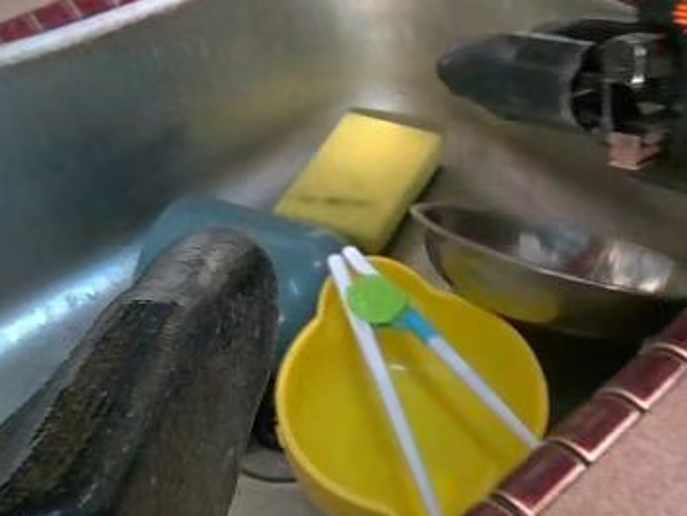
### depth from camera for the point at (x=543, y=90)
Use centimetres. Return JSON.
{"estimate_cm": 22.9}

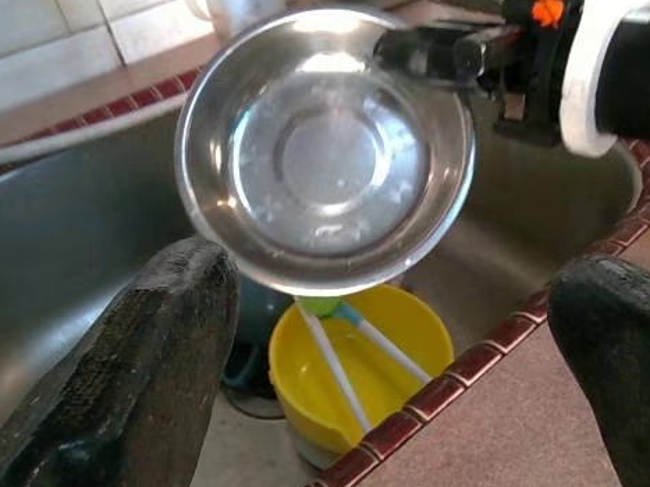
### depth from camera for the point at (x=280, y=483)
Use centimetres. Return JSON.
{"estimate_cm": 34.4}

